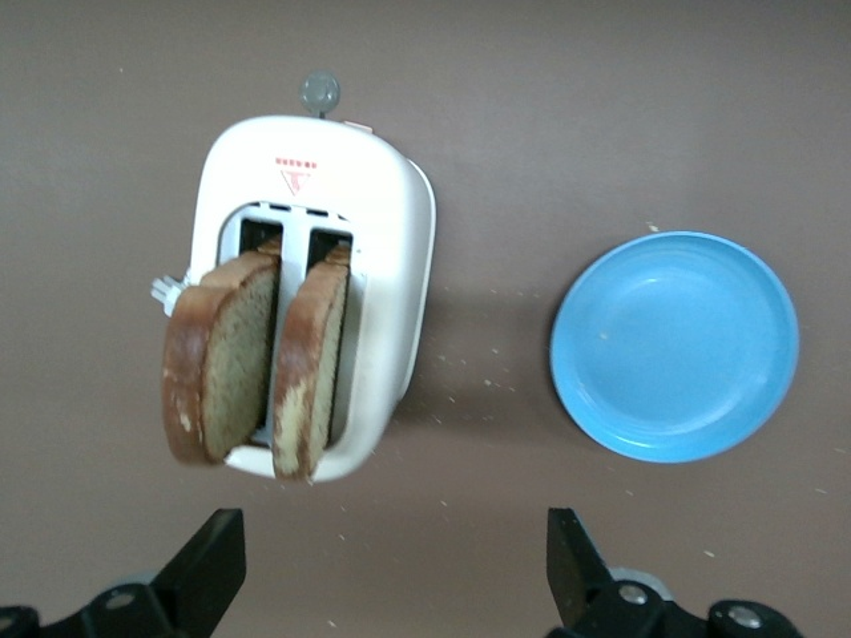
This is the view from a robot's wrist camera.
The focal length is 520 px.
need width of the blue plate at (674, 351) 20 centimeters
